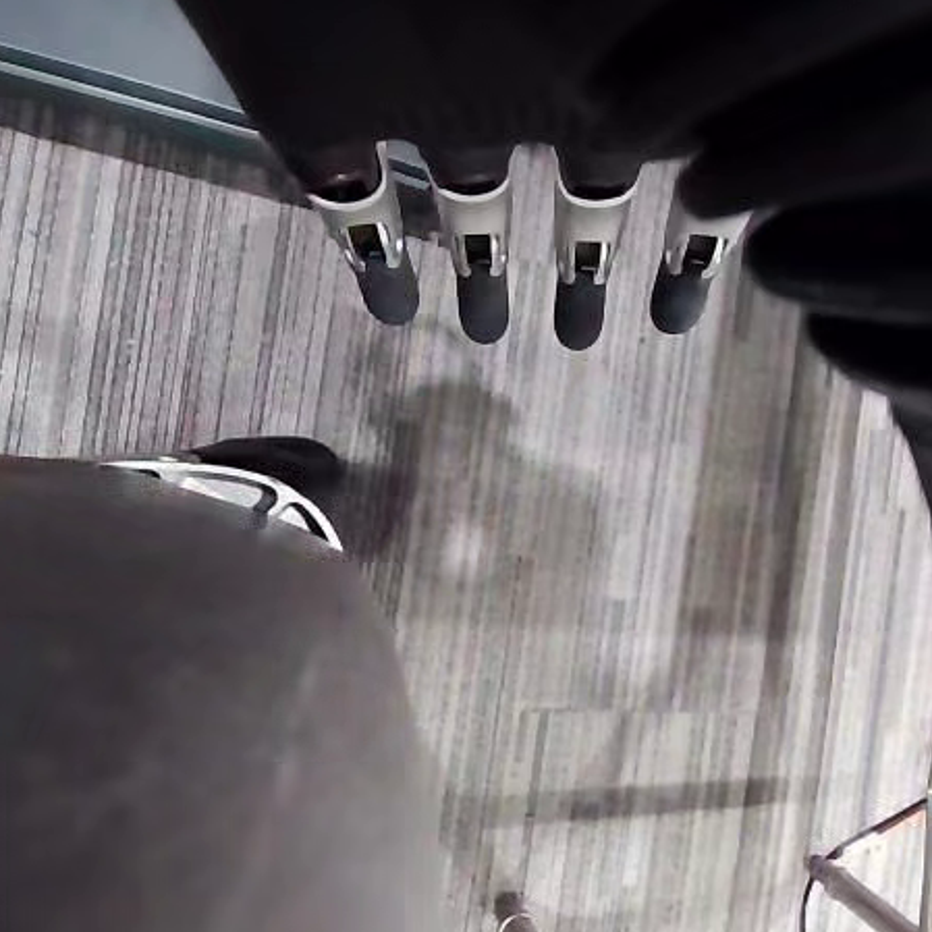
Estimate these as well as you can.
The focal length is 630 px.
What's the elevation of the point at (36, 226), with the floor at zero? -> 0 mm
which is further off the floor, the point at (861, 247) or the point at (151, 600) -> the point at (861, 247)
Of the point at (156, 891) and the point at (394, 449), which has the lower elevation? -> the point at (394, 449)
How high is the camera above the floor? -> 617 mm
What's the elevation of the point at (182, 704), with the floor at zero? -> 501 mm
